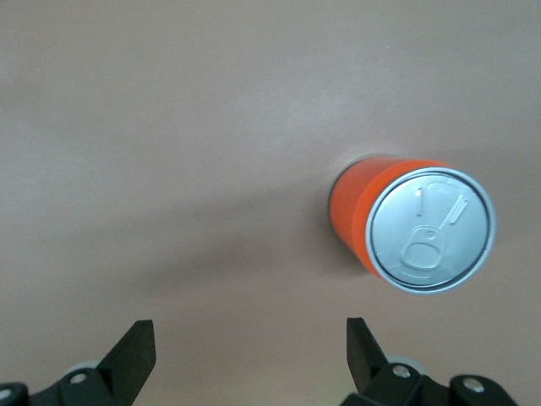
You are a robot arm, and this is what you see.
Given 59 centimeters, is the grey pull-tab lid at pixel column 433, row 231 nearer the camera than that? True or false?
True.
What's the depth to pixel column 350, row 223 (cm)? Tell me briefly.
Roughly 46.6 centimeters.
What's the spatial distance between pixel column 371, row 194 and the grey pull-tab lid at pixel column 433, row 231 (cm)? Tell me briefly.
Estimated: 9.0 centimeters.
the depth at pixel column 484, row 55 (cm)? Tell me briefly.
Maybe 57.1 centimeters.
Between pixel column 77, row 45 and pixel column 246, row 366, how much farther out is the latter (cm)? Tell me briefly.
Close to 11.5 centimeters.
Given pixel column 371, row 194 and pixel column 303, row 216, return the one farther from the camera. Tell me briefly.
Pixel column 303, row 216, I'd say.
